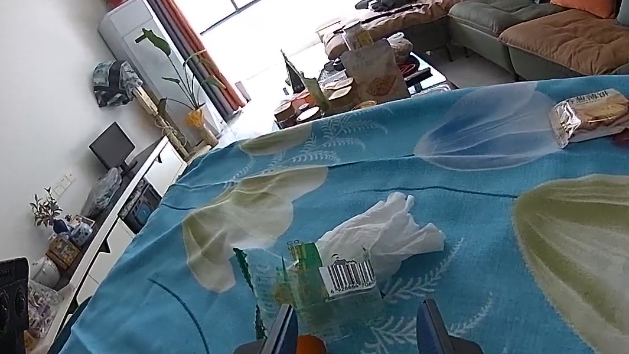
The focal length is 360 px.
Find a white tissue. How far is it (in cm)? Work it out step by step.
Location: (387, 229)
Endpoints: (362, 213), (396, 270)
Apparent size = √((396 - 362)² + (270 - 213)²) = 66 px
Real size ≈ 3.6 cm
Distance = focal length × real size / apparent size = 360 × 3.6 / 66 = 19.6 cm
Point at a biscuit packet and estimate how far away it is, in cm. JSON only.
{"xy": [596, 114], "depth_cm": 19.0}
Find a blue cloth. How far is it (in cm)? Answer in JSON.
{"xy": [186, 307], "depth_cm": 25.2}
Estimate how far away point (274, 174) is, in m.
0.339
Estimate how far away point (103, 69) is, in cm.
234.5
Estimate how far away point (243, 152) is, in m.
0.416
